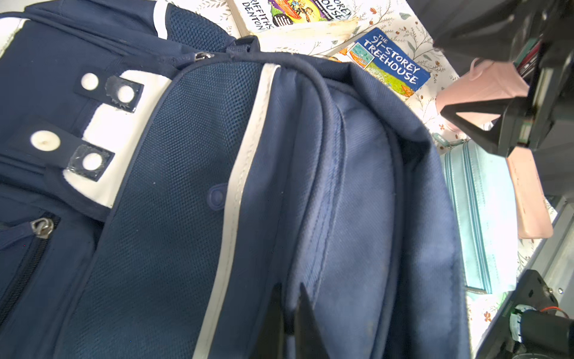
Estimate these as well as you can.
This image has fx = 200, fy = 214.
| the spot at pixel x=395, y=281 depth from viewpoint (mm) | 92 |
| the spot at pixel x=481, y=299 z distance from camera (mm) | 320 |
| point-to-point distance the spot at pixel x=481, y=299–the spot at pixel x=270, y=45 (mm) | 498 |
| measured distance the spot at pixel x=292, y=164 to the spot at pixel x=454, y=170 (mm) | 352 |
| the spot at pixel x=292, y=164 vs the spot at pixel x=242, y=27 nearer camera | spot at pixel x=292, y=164 |
